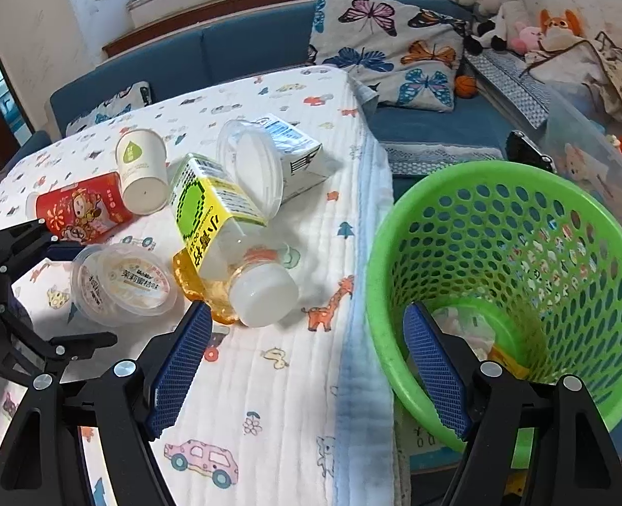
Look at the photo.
What distance separates the spot at (424, 85) from the camera?
89.9 cm
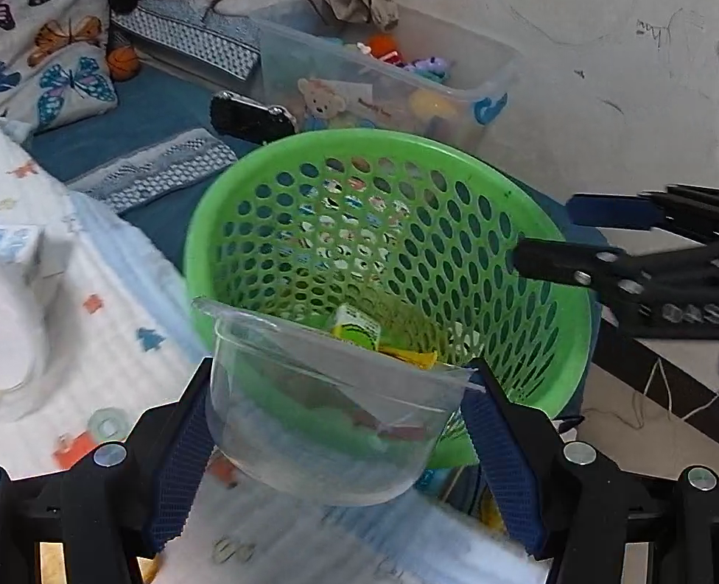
What distance separates the spot at (69, 43) from the camera?
80.5 cm
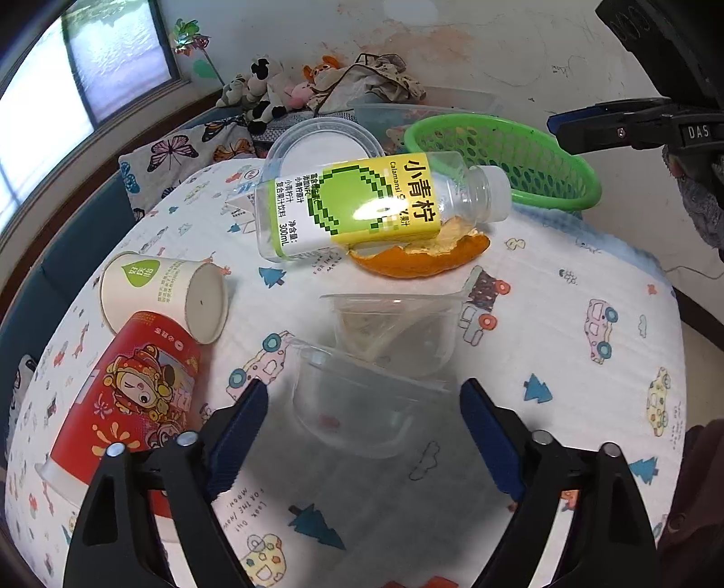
What distance separates the spot at (338, 471) from the camera?
11.7 cm
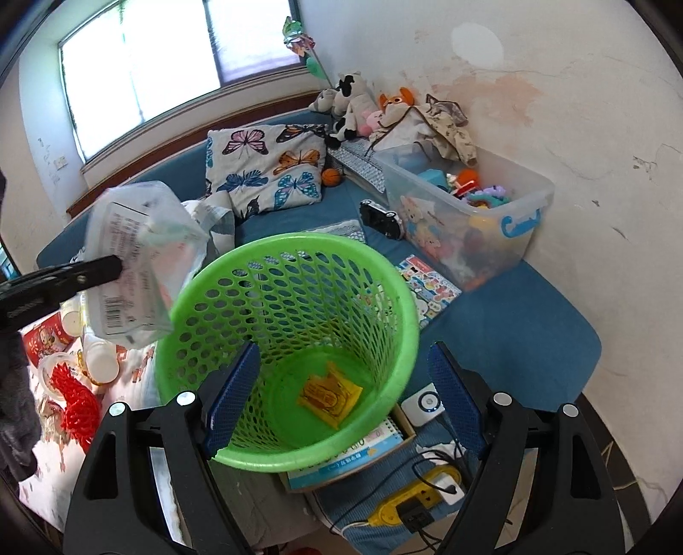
What distance separates the spot at (149, 199) from the camera?
13.6 cm
